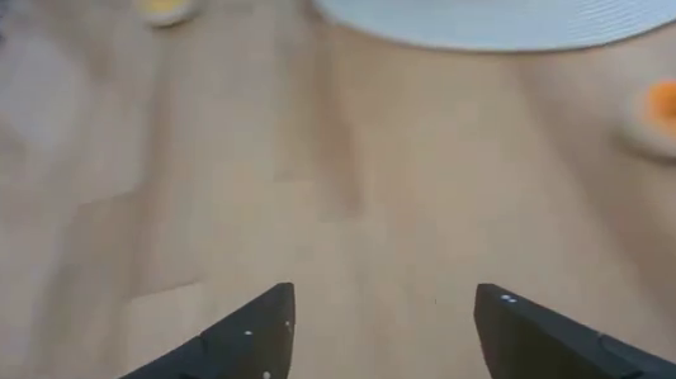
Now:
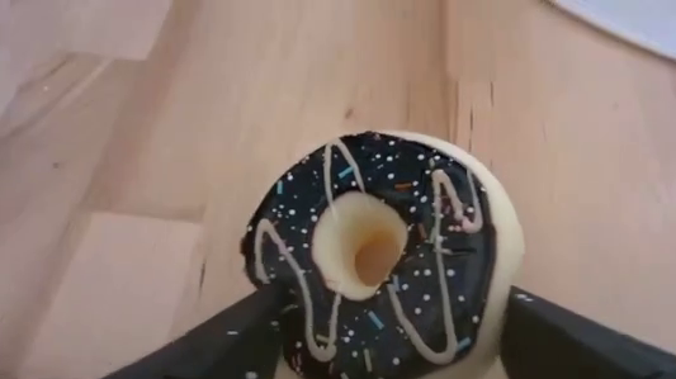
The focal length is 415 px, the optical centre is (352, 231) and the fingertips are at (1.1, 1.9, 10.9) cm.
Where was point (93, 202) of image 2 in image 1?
[128, 292]
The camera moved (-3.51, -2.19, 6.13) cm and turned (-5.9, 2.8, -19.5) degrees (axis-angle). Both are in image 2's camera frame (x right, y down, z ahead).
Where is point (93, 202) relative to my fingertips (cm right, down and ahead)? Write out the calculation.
In image 1: (128, 292)
Lens distortion: small
Without the rotation = (128, 292) rotated by (5.9, -2.8, 19.5) degrees = (101, 167)
Shift in y = 167 − 202 = -35 px
Pixels from centre = 167 − 231 = -64 px
Depth = (focal length × move down − pixels from centre × move ahead) ÷ shift = (415 × (-2.19) − (-64) × 6.13) ÷ (-35) = (-908.85 − (-392.32)) ÷ (-35) = -516.53 ÷ (-35) = 14.8 cm
Right of the camera = (x − centre x) × depth ÷ focal length = (93 − 352) × 14.8 ÷ 415 = -9.2 cm
Down from the camera = (y − centre y) × depth ÷ focal length = (202 − 231) × 14.8 ÷ 415 = -1.0 cm
From the fingertips = (right, down, depth) − fingertips = (-9.2, -1.0, 14.8) − (1.1, 1.9, 10.9) = (-10.3, -2.9, 3.9) cm
Is that point where the fingertips would close? no
